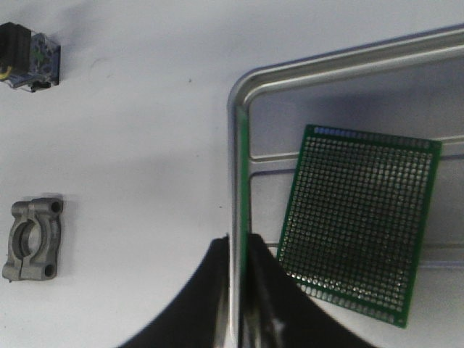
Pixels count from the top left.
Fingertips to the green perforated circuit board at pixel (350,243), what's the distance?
7.2 centimeters
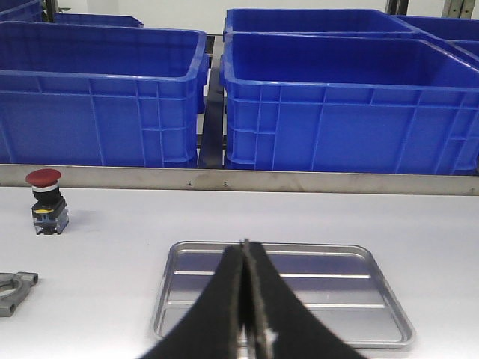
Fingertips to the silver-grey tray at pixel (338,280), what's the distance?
32.0 centimeters
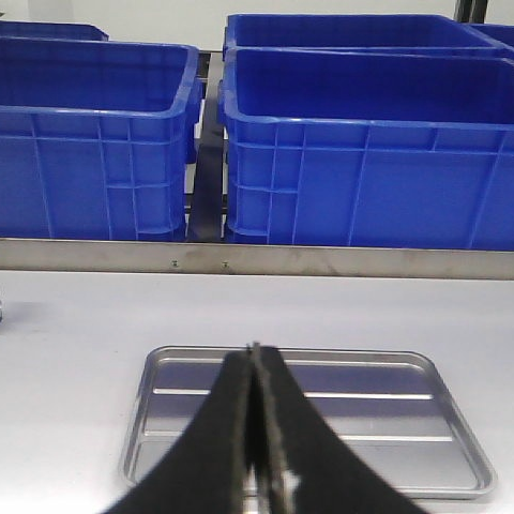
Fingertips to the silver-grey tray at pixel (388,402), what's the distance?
32.1 centimeters
